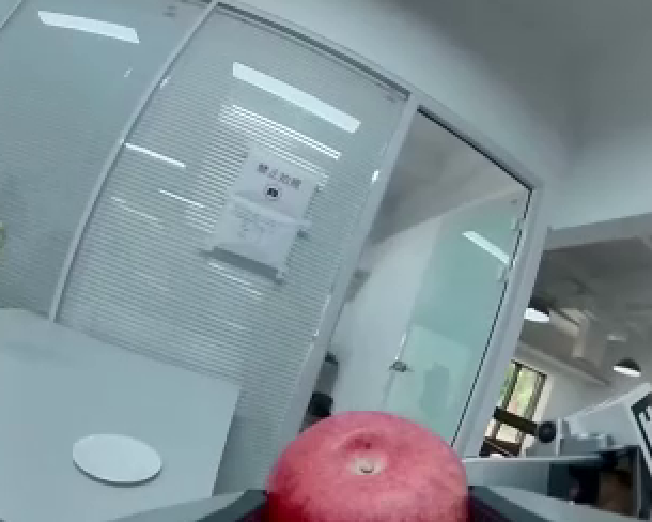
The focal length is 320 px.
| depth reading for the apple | 6 centimeters. |
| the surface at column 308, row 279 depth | 145 centimeters. |
